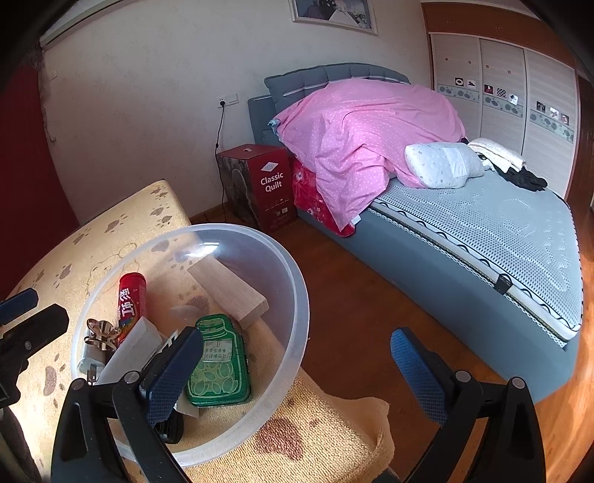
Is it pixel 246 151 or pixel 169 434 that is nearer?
pixel 169 434

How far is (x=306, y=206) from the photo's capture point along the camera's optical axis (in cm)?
136.5

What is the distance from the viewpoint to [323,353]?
84.3 cm

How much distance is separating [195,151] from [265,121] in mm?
560

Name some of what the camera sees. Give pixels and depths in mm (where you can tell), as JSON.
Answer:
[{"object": "gold clip", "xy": [100, 332]}, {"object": "green tin", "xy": [219, 360], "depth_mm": 129}, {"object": "wooden block", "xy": [230, 290], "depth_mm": 184}, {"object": "wooden floor", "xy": [353, 297], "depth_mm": 1032}, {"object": "pink quilt", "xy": [364, 130], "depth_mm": 846}, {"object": "bed", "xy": [482, 230], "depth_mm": 683}]

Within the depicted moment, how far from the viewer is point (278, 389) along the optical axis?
10.5 cm

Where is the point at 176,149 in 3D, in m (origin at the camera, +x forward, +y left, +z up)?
(1.326, 0.869, 0.807)

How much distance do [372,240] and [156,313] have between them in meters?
0.999

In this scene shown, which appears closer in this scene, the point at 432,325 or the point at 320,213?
the point at 432,325

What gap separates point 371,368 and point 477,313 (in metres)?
0.470

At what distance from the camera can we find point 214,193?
164.8 cm

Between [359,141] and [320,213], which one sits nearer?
[359,141]

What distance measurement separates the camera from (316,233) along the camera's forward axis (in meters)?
1.429

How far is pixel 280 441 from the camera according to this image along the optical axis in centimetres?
10.8

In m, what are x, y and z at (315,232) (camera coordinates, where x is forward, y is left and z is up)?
(1.429, -0.110, 0.188)

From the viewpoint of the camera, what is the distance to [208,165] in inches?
59.61

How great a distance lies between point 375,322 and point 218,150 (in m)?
1.544

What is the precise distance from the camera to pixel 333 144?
3.139ft
